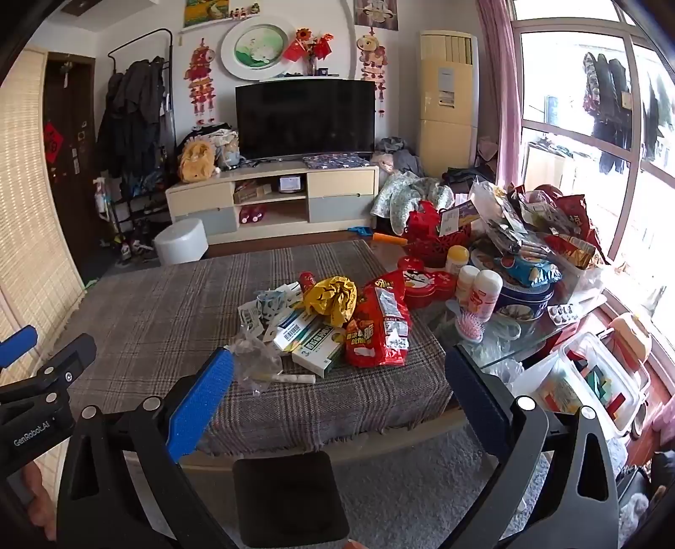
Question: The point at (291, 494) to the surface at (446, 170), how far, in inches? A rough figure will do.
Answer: 83 in

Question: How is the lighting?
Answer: Bright daylight from the window

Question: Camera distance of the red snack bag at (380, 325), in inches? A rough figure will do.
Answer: 17 in

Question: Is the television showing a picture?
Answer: No, its screen is dark.

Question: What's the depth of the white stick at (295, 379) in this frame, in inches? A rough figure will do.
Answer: 15 in

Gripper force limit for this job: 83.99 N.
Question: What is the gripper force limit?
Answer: The gripper force limit is 83.99 N.

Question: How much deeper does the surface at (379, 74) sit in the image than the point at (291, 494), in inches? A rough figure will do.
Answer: 54 in

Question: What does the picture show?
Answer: A cluttered living room with a cloth-covered table holding packets and boxes, a TV on a low cabinet, and black-and-blue gripper parts in the foreground.

